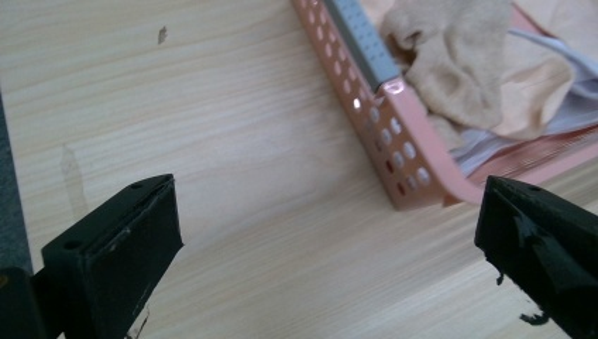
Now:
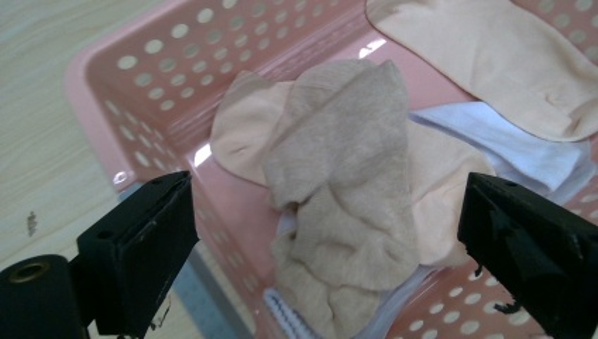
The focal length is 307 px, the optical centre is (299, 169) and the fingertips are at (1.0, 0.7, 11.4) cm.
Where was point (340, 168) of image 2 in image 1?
[458, 20]
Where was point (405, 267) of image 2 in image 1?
[493, 115]
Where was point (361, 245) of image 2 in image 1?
[463, 83]
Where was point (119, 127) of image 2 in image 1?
out of view
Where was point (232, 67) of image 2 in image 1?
out of view
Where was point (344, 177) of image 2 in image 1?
[461, 25]
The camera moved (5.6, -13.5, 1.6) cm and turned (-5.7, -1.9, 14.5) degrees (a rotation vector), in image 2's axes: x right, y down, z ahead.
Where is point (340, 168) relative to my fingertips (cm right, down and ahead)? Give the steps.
Match in image 1: (458, 20)
Lens distortion: small
Without the rotation = (458, 20) rotated by (5.7, 1.9, -14.5) degrees = (431, -63)
Parallax in y = -63 - 168 = -231 px
Pixels from centre = -63 - 169 = -232 px
Depth = (focal length × move down - pixels from centre × move ahead) / parallax = (307 × (-13.5) - (-232) × 1.6) / (-231) = (-4144.5 - (-371.2)) / (-231) = -3773.3 / (-231) = 16.3 cm
Right of the camera = (x - centre x) × depth / focal length = (340 - 299) × 16.3 / 307 = 2.2 cm
Down from the camera = (y - centre y) × depth / focal length = (168 - 169) × 16.3 / 307 = -0.1 cm
Offset = (right, down, depth) - fingertips = (2.2, -0.1, 16.3) - (1.0, 0.7, 11.4) = (1.2, -0.8, 4.9) cm
Would closing now pinch that exact spot? no
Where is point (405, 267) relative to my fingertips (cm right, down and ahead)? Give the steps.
Match in image 1: (493, 115)
Lens distortion: small
Without the rotation = (493, 115) rotated by (5.7, 1.9, -14.5) degrees = (489, 30)
Parallax in y = 30 - 267 = -237 px
Pixels from centre = 30 - 169 = -139 px
Depth = (focal length × move down - pixels from centre × move ahead) / parallax = (307 × (-13.5) - (-139) × 1.6) / (-237) = (-4144.5 - (-222.4)) / (-237) = -3922.1 / (-237) = 16.5 cm
Right of the camera = (x - centre x) × depth / focal length = (405 - 299) × 16.5 / 307 = 5.7 cm
Down from the camera = (y - centre y) × depth / focal length = (267 - 169) × 16.5 / 307 = 5.3 cm
Offset = (right, down, depth) - fingertips = (5.7, 5.3, 16.5) - (1.0, 0.7, 11.4) = (4.7, 4.6, 5.1) cm
Would closing now pinch that exact spot? no
